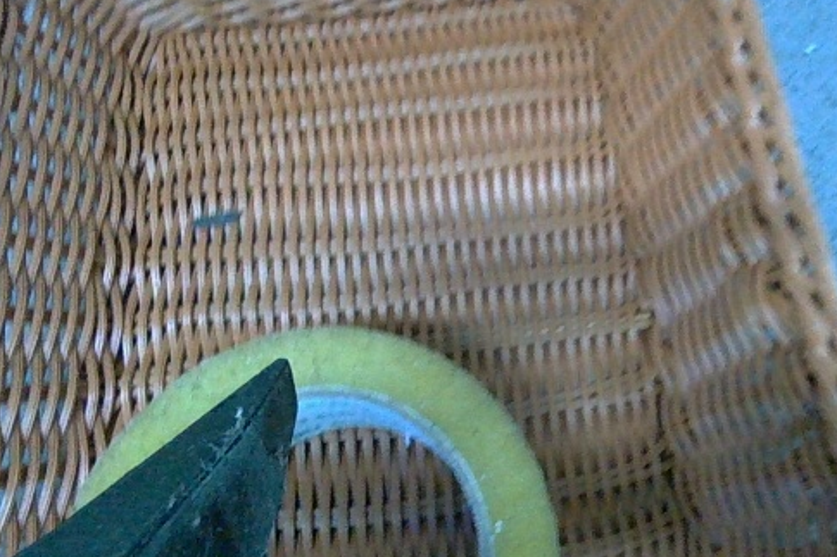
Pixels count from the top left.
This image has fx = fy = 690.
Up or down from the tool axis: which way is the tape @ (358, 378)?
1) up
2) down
2
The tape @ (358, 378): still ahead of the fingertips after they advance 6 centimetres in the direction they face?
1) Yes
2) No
2
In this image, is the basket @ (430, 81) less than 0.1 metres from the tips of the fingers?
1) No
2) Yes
1
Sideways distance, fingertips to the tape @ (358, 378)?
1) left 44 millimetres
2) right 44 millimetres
1
